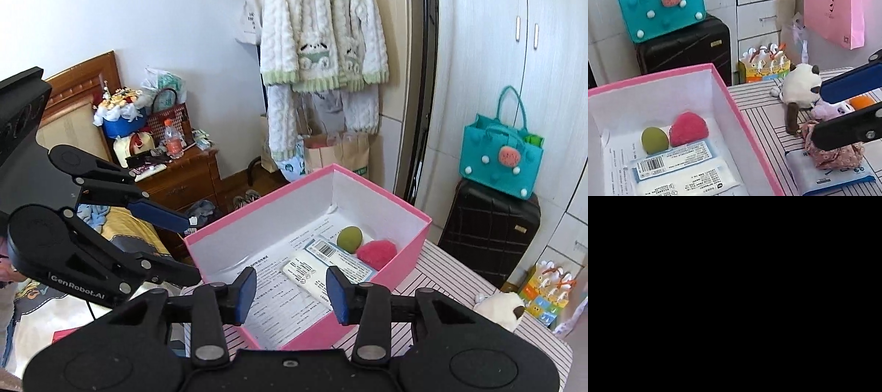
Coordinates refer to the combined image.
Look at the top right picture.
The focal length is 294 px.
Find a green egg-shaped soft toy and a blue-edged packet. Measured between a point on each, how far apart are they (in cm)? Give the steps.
Green egg-shaped soft toy: pixel (654, 138), depth ≈ 44.0 cm
Blue-edged packet: pixel (671, 159), depth ≈ 41.9 cm
Difference in the image plane ≈ 4.1 cm
Depth difference = 44.0 − 41.9 = 2.1 cm
Distance = √(difference in the image plane² + depth difference²) = √(4.1² + 2.1²) = 4.6 cm
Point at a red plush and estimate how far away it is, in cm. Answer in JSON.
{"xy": [689, 129], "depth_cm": 44.6}
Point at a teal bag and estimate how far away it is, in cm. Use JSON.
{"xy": [660, 5], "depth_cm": 92.2}
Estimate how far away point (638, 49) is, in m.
1.022
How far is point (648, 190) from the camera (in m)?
0.385
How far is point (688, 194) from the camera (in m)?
0.379
